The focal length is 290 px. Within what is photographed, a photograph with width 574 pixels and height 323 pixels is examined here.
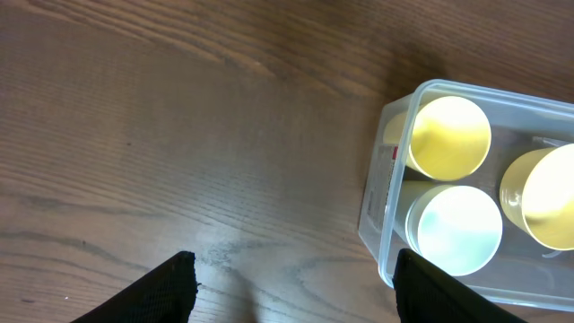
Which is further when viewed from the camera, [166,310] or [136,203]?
[136,203]

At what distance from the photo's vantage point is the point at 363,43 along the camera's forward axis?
0.33m

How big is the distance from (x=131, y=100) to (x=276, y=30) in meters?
0.18

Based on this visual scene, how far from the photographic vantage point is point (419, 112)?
0.25 metres

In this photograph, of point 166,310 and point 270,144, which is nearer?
point 166,310

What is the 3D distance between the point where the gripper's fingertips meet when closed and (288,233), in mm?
253

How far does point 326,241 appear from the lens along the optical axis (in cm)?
34.8

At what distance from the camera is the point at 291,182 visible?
0.34 m

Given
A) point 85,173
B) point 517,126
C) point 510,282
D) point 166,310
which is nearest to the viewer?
point 166,310

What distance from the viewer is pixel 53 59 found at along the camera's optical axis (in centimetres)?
30.2

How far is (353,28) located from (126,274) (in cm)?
38.1

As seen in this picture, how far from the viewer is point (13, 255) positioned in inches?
12.47

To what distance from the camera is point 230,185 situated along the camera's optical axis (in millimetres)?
332

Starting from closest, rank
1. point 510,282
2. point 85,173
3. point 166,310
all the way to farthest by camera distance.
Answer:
point 166,310 < point 85,173 < point 510,282

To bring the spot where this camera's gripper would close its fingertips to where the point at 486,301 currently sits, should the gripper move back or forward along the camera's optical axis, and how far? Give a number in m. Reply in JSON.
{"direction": "back", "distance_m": 0.034}

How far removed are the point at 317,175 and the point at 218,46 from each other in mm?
181

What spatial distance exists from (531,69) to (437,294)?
41.1 cm

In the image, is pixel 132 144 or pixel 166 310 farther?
pixel 132 144

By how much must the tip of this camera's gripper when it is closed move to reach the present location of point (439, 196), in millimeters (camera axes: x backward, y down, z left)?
(-147, -4, -127)

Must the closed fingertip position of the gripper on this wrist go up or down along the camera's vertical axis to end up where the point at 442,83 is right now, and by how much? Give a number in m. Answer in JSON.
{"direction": "up", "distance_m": 0.099}

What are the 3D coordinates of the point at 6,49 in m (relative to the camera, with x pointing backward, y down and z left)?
(-0.298, -0.115, 0.291)

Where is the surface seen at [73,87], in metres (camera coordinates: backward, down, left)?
(-0.307, -0.079, 0.230)

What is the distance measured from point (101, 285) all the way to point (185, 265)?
321 millimetres

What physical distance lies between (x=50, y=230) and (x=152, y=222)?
10.9cm

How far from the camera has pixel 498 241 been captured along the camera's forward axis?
247mm

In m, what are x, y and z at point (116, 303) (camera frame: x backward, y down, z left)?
(-0.062, 0.030, 0.037)

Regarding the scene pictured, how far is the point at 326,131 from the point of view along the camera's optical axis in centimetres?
33.6
